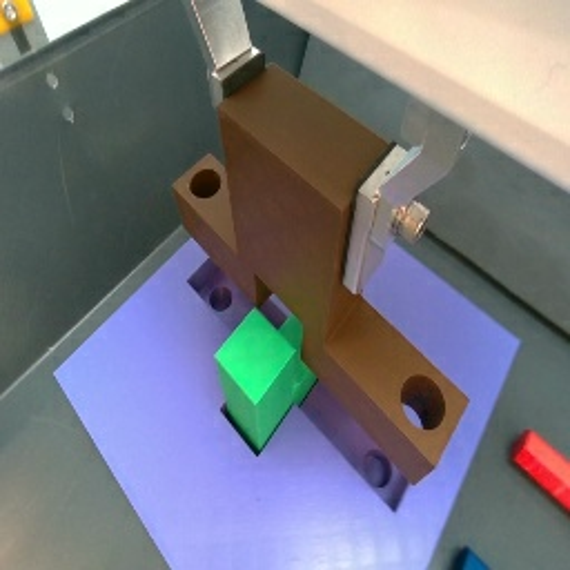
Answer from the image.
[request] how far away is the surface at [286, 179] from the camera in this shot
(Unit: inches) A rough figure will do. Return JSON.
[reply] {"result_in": 5}
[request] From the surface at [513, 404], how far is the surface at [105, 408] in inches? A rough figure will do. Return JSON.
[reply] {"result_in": 12}
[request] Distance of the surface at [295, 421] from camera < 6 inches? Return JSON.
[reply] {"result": false}
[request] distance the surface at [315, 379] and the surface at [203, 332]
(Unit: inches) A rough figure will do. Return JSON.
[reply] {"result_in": 3}
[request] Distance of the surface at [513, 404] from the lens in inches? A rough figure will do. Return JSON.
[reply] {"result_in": 11}
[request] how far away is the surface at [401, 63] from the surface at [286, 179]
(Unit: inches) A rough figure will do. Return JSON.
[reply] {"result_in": 2}
